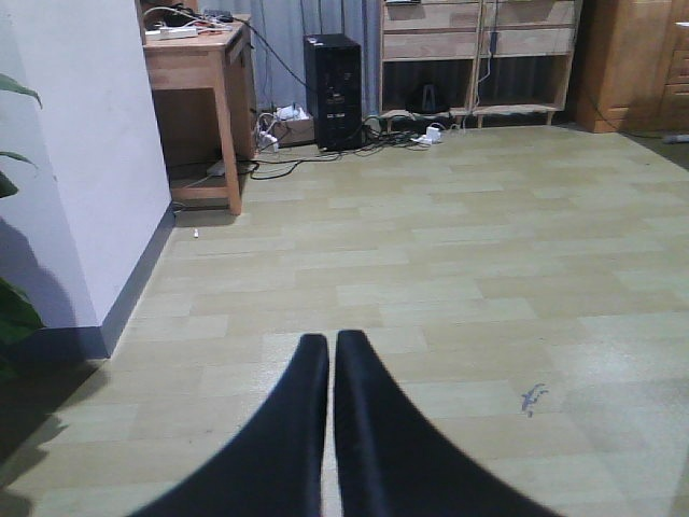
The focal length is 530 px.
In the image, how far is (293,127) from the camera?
125.88 inches

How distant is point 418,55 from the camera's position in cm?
321.0

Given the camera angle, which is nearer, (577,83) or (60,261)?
(60,261)

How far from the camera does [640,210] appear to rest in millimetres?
2295

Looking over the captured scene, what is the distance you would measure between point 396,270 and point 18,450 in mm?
1227

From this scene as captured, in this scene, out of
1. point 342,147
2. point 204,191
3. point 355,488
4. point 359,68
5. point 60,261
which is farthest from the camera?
point 342,147

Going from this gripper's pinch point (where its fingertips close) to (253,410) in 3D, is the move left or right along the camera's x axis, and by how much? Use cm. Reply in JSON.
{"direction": "left", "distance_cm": 20.0}

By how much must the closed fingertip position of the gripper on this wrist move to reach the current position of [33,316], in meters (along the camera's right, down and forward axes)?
(-0.593, 0.126, 0.941)

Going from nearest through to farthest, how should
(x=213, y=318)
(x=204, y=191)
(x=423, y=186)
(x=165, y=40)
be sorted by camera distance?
(x=213, y=318)
(x=165, y=40)
(x=204, y=191)
(x=423, y=186)

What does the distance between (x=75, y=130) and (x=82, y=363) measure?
64.4cm

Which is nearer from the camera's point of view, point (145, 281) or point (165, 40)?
point (145, 281)

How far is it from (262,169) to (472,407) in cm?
192.6

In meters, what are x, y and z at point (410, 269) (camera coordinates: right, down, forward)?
(0.279, 0.118, 1.918)

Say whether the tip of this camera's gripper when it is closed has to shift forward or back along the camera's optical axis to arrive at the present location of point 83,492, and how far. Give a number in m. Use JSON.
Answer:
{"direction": "forward", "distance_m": 1.022}

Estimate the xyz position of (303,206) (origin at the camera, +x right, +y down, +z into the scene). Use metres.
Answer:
(-0.141, -0.142, 2.454)

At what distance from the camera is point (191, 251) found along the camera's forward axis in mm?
2087

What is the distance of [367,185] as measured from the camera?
265.3cm

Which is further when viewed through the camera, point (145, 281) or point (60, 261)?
point (145, 281)

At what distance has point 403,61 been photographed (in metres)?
3.41

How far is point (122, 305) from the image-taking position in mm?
1636

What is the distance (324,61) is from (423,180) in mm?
855

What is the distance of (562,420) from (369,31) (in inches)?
111.00

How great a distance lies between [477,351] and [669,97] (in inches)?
103.29

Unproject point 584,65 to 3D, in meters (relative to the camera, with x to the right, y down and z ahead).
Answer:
(1.563, -1.075, 3.350)

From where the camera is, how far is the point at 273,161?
9.986 ft

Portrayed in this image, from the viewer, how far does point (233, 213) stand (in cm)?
238.1

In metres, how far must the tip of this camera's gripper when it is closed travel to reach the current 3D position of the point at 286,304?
1.64
